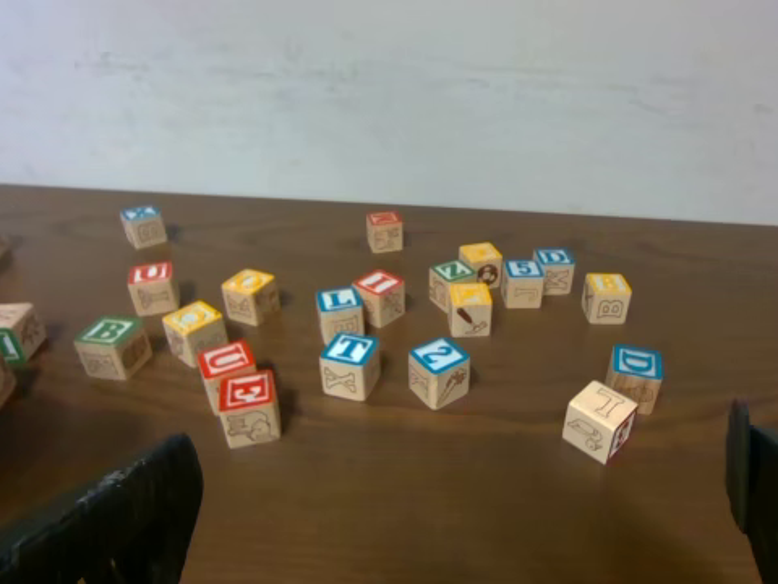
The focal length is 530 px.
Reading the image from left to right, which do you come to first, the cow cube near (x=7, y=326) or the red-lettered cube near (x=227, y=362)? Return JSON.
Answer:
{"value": "the cow cube"}
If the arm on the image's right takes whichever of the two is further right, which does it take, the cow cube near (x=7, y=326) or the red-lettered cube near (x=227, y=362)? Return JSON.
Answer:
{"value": "the red-lettered cube"}
